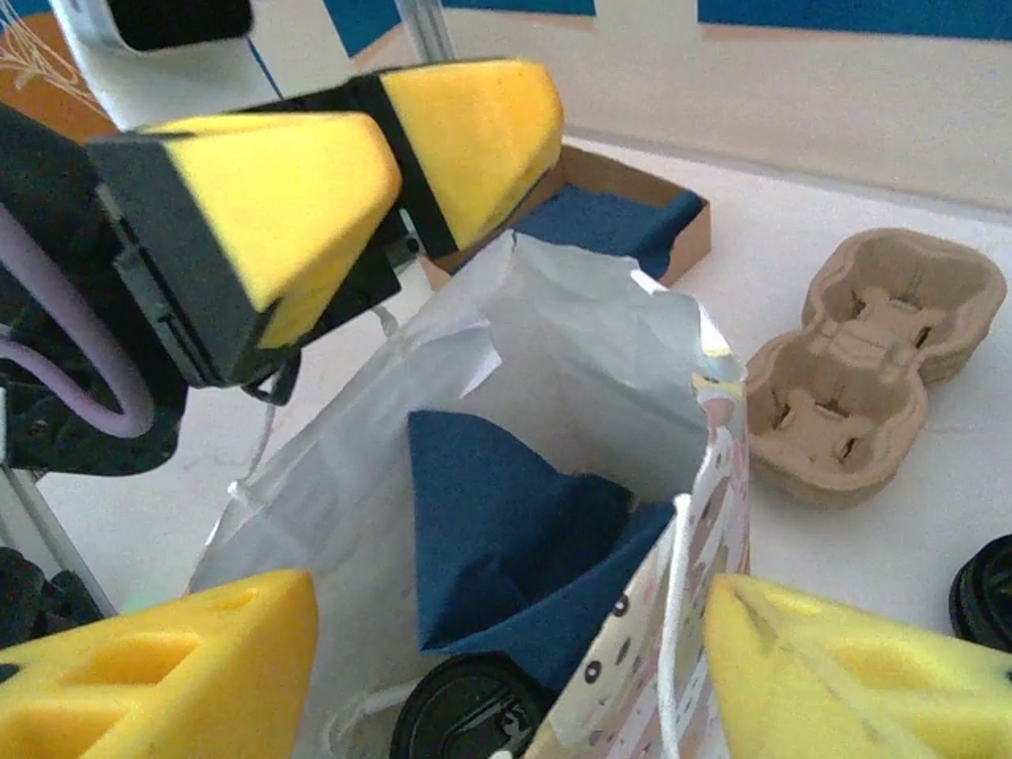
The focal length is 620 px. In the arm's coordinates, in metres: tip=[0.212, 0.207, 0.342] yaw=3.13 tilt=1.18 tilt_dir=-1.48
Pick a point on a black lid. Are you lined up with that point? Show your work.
Black lid: at (476, 707)
Spot straight below the gripper: (579, 701)
Gap right in the picture ~ -0.066 m
Gap up in the picture ~ 0.030 m
Picture right, in the arm's axes = (cos(yaw), sin(yaw)) = (cos(3.13), sin(3.13)) = (-1.000, 0.012)
Picture up, in the arm's axes = (-sin(yaw), cos(yaw)) = (-0.012, -1.000)
Move = gap right * picture right + gap up * picture up = -0.066 * (-1.000, 0.012) + 0.030 * (-0.012, -1.000) = (0.066, -0.031) m
New position = tip + move = (0.212, 0.207) + (0.066, -0.031) = (0.278, 0.176) m
Distance to move = sqrt(0.066**2 + (-0.031)**2) = 0.073 m
Lined up (within 0.02 m)? 0.073 >= 0.02, so no
